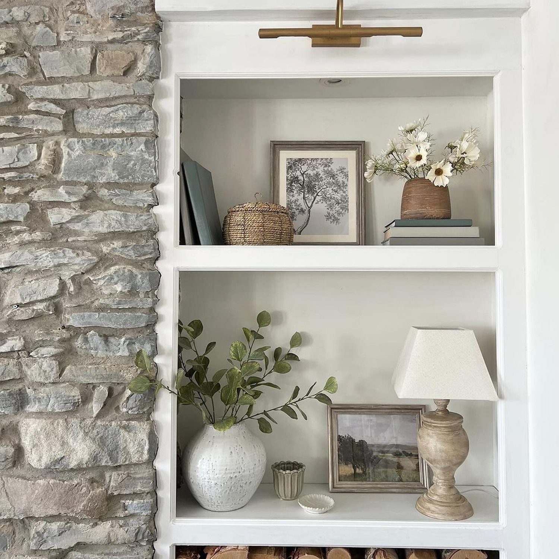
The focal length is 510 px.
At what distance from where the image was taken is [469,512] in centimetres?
147

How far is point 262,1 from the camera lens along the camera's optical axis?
1452 mm

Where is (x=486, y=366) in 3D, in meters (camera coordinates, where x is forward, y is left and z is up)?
(1.65, -0.67, -0.28)

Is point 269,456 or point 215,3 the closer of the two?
point 215,3

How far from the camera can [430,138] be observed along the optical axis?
1775mm

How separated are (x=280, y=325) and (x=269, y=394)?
24 centimetres

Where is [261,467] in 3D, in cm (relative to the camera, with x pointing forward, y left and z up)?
(151, 5, -55)

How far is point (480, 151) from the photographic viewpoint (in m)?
1.76

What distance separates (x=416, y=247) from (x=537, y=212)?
0.33 m

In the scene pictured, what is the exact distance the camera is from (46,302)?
1442 mm

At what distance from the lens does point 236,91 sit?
5.62 feet

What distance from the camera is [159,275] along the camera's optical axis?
1.47m

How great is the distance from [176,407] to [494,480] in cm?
109

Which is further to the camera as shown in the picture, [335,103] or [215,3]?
[335,103]

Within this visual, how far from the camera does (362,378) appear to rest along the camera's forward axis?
1.76 meters

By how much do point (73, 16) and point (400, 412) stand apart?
5.15 ft

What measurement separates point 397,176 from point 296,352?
0.70m

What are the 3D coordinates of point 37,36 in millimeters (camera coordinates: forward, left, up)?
(1467, 689, 692)

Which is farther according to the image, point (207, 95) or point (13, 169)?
point (207, 95)

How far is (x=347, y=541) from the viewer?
4.72 feet

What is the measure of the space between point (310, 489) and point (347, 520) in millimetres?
261
